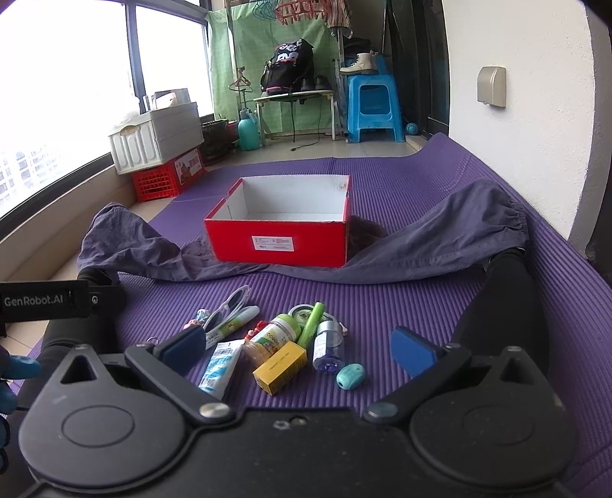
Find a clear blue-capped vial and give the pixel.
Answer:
(327, 347)

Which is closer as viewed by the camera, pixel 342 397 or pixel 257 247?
pixel 342 397

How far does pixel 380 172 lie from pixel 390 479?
1.098 metres

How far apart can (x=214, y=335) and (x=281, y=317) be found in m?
0.113

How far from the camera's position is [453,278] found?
484mm

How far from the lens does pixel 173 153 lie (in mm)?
1071

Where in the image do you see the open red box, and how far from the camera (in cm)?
(281, 232), 52.1 cm

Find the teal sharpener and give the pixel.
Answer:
(350, 376)

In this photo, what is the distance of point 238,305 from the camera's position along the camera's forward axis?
464 millimetres

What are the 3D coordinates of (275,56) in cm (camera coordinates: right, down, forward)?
(-16.6, -130.3, 147.7)

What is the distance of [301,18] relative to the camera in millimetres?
1459

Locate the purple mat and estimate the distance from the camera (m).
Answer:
(383, 307), 0.455 m

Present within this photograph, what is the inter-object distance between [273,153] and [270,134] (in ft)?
1.420

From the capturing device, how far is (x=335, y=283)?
1.712 feet

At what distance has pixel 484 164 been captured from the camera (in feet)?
2.148

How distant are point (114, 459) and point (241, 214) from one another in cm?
70.9

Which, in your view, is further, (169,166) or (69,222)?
(169,166)

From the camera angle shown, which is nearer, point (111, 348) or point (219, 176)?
point (111, 348)

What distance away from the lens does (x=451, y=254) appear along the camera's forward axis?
0.470 meters

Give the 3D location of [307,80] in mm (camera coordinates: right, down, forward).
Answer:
(37, -1102, 1490)

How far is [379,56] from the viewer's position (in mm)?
1528
